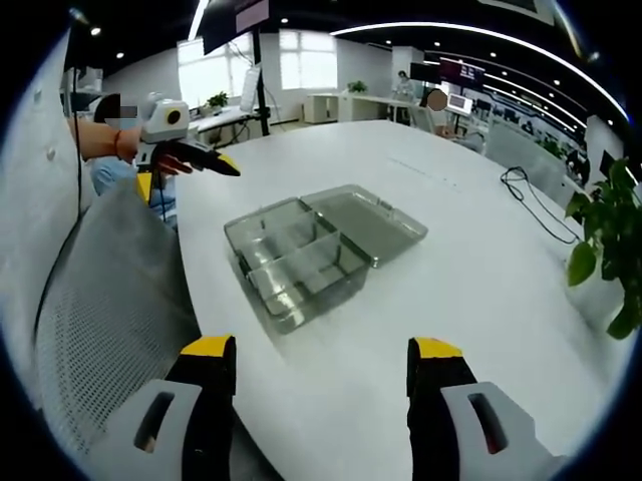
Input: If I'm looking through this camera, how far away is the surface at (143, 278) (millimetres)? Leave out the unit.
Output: 199
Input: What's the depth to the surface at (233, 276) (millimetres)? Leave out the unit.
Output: 257
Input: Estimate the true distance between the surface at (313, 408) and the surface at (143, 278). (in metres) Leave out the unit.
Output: 0.248
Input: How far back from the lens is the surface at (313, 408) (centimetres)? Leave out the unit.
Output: 14.5
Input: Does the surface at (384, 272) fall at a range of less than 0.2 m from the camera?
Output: no
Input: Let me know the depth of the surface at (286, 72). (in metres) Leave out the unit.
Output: 3.686
